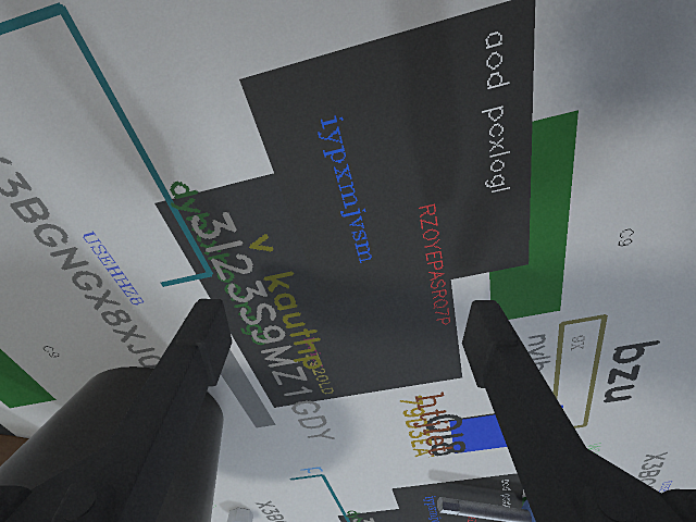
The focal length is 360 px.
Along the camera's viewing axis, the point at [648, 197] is 107 millimeters out.
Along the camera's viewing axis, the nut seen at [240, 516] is 211 millimeters out.
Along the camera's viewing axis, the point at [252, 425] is 170 millimeters out.
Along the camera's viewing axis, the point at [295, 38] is 85 millimeters out.
